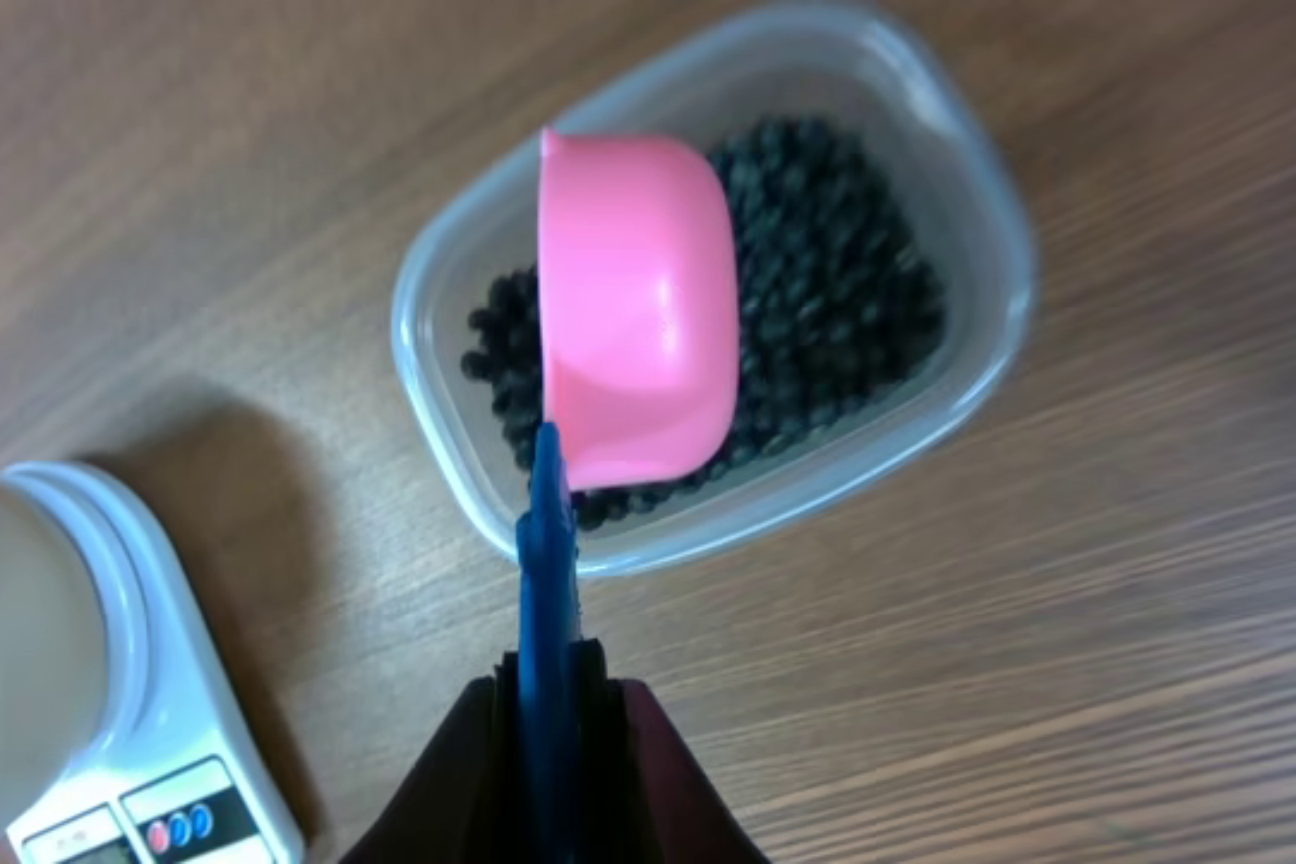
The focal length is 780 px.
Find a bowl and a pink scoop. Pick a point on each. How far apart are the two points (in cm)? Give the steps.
Bowl: at (805, 58), depth ≈ 19.6 cm
Pink scoop: at (634, 236), depth ≈ 15.1 cm
Gap in the image plane ≈ 7.4 cm
Depth gap = 19.6 - 15.1 = 4.5 cm
Distance = √(gap in the image plane² + depth gap²) = √(7.4² + 4.5²) = 8.7 cm
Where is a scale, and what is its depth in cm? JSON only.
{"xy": [162, 800], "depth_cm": 34.0}
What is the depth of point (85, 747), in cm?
31.7
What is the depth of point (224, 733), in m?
0.326
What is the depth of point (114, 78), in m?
0.360
